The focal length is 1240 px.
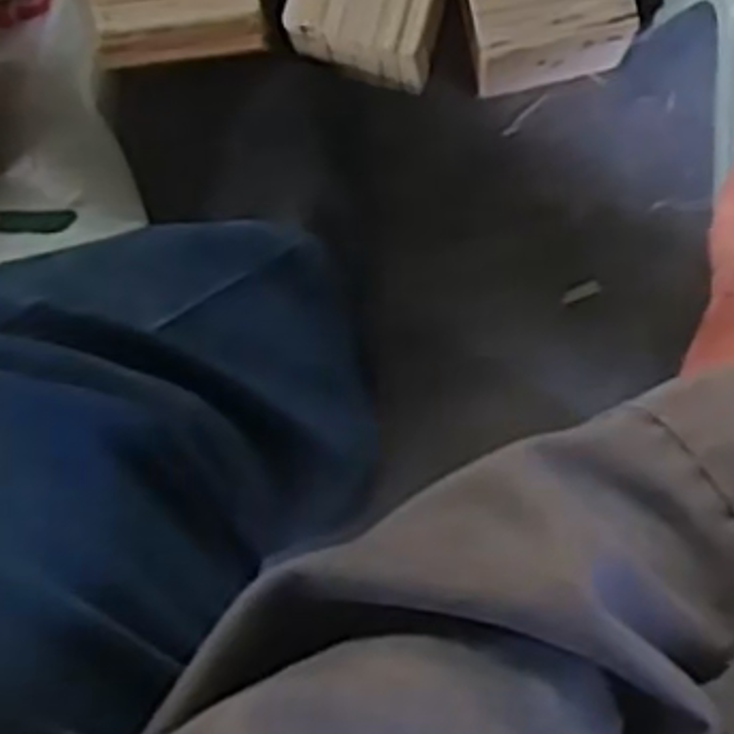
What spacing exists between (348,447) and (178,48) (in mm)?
275

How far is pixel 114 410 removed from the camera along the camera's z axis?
0.35 meters

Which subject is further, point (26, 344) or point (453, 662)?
point (26, 344)

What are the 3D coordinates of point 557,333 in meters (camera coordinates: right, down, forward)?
(0.118, -0.021, 0.762)

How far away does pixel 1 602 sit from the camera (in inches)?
11.49

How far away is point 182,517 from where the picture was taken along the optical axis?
1.182 feet

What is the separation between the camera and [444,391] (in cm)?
74.4

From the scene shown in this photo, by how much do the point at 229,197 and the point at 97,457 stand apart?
1.378 ft

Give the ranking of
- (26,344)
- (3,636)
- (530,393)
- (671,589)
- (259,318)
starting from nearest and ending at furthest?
(3,636) → (671,589) → (26,344) → (259,318) → (530,393)

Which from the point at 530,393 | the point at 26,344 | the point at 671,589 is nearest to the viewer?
the point at 671,589

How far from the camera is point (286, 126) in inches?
28.32

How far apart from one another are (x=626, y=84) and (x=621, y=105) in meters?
0.01

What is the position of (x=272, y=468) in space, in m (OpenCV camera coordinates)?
(-0.039, 0.042, 0.514)

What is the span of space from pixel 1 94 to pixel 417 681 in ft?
2.02

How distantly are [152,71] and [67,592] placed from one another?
49.9 centimetres

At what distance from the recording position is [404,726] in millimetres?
292

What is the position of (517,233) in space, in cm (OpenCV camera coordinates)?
(9.5, -8.4, 77.7)

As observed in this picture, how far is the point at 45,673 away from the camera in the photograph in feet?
0.98

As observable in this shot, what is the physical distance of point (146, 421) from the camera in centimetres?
36.5

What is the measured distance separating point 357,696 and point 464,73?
556 mm

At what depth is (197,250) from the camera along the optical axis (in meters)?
0.57

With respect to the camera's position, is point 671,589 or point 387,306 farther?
point 387,306

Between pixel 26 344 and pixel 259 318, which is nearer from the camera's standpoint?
pixel 26 344
